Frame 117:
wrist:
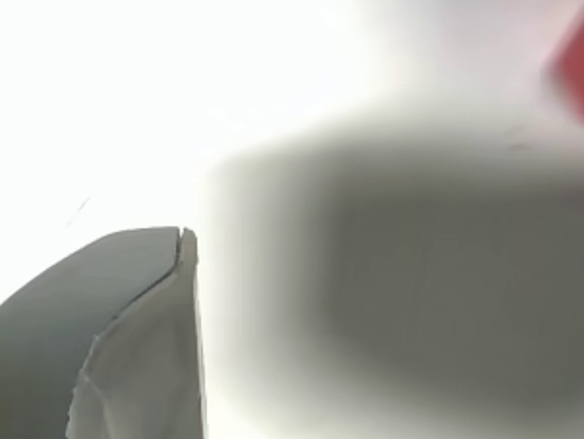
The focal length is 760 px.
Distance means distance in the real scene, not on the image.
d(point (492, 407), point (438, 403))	16 mm
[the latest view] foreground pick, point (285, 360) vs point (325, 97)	point (325, 97)
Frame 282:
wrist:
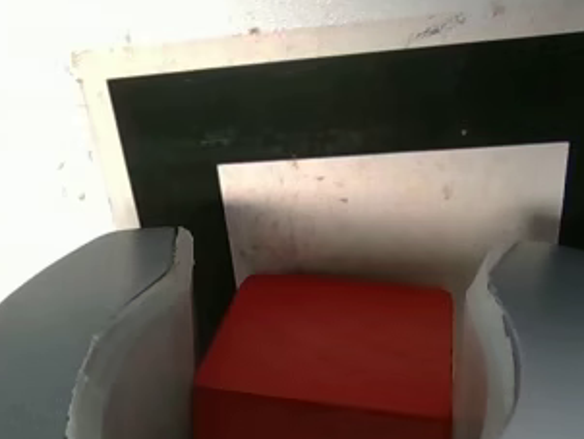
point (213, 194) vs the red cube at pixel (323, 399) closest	the red cube at pixel (323, 399)
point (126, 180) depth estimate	149 mm
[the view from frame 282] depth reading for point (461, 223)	146 mm
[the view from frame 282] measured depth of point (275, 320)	135 mm
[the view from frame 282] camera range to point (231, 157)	144 mm
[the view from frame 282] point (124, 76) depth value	138 mm
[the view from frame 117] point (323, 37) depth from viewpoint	197 mm
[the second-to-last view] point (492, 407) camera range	239 mm
